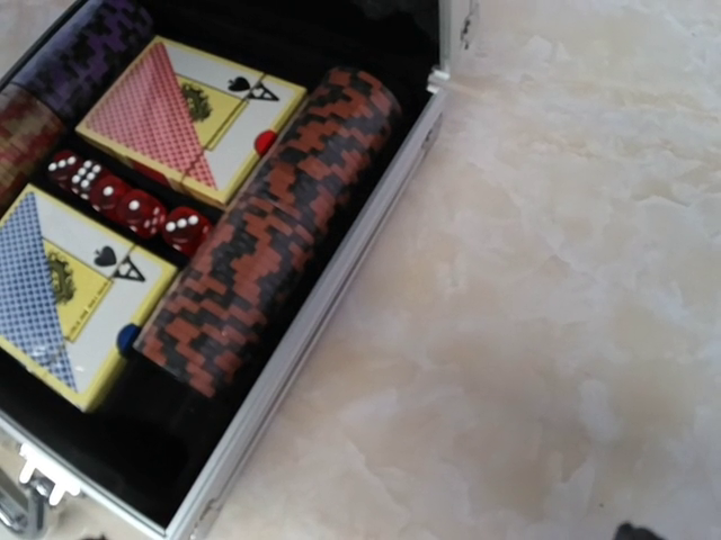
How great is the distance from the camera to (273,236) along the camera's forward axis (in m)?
0.200

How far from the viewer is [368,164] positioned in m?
0.222

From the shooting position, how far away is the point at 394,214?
0.816 feet

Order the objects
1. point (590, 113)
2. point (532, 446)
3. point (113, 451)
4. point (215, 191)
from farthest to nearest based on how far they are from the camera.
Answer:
point (590, 113)
point (215, 191)
point (532, 446)
point (113, 451)

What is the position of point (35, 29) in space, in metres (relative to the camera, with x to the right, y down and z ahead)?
(-0.199, -0.150, 0.315)

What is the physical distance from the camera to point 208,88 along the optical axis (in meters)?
0.249

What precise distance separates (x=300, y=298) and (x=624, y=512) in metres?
0.146

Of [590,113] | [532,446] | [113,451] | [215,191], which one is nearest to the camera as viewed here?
[113,451]

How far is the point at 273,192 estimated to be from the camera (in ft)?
0.671

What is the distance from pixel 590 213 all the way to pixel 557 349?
6.6 cm

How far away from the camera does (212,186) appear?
0.752 ft

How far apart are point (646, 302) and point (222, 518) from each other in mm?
191

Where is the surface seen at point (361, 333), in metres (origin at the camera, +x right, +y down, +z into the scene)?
(0.002, 0.025, 0.229)

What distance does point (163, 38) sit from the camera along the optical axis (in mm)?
267

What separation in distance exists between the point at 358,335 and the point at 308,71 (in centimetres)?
11.7

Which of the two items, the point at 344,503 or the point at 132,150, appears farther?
the point at 132,150

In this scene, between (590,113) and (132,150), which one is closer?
(132,150)

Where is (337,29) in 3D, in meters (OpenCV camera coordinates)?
(-0.008, -0.104, 0.237)

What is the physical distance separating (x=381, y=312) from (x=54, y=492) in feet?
0.462

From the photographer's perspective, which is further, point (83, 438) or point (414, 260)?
point (414, 260)

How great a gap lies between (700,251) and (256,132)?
0.664 ft

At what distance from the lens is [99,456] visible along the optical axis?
0.185 meters

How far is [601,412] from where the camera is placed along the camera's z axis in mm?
210
